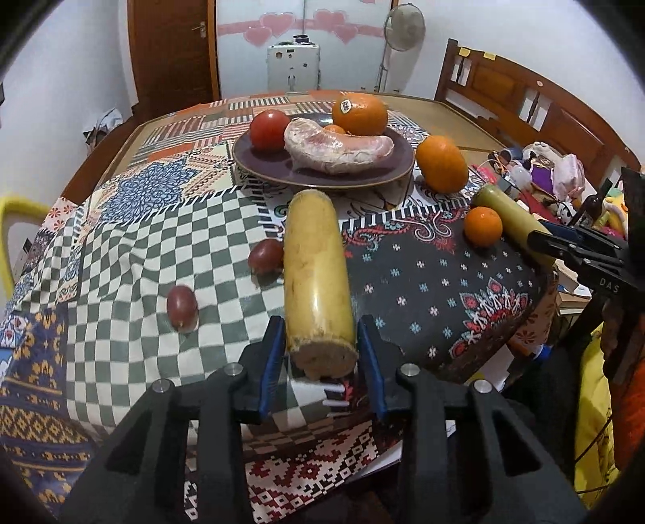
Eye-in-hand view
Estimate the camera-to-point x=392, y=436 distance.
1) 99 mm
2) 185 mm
2) 185 mm
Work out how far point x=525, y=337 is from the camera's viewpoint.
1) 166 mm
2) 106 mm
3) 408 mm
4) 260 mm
4) 260 mm
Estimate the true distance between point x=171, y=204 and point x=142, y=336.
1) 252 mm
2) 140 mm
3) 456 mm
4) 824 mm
2) 140 mm
